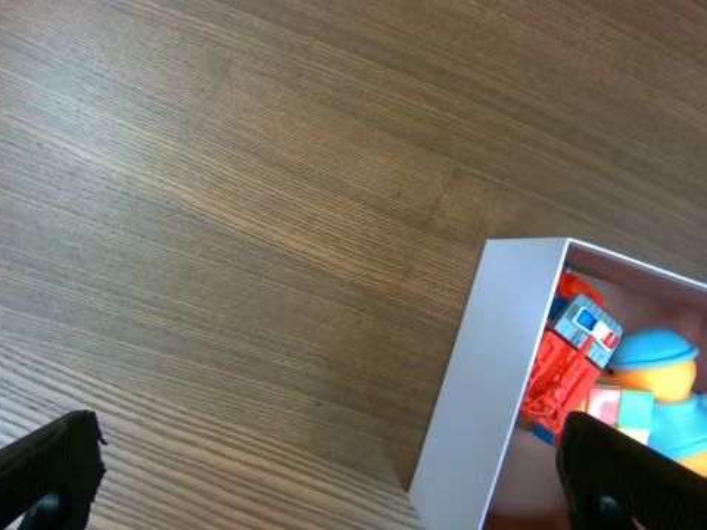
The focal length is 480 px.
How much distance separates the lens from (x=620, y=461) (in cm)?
7.7

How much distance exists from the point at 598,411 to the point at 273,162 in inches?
10.26

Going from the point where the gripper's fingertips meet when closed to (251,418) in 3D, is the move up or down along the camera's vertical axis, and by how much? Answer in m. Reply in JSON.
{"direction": "down", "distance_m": 0.068}

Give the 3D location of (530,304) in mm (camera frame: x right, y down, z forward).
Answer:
(97, 22, 268)

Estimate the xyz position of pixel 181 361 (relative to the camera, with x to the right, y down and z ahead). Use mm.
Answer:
(-111, 63, 305)

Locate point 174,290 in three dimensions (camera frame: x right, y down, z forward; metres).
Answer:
(-0.115, 0.017, 0.303)

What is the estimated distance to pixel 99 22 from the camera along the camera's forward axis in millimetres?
291

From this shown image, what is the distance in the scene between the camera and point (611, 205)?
0.361 meters

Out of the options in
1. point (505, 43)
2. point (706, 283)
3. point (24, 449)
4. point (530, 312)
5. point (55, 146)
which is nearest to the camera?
point (24, 449)

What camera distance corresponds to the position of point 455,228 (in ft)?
1.109

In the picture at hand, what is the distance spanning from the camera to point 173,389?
30.4 cm

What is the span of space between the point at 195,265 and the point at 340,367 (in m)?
0.118

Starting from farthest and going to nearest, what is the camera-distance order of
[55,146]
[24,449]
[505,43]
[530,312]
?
[505,43], [55,146], [530,312], [24,449]

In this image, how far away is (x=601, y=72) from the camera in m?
0.357

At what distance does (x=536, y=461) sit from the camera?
0.355m

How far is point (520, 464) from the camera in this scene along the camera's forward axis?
35.3 centimetres

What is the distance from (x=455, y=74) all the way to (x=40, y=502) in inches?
13.19

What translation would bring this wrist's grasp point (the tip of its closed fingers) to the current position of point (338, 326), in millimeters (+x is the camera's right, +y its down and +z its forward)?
(-6, 7, 229)

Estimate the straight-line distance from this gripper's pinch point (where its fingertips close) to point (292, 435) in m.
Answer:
0.241

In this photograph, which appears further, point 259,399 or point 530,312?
point 259,399

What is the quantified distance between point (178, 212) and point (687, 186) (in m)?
0.374

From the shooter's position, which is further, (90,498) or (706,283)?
(706,283)

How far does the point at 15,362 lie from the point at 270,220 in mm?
182

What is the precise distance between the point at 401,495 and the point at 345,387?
88 millimetres

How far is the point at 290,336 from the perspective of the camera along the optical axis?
0.318 meters

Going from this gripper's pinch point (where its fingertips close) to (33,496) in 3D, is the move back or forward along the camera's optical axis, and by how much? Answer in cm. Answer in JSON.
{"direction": "back", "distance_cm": 2.2}
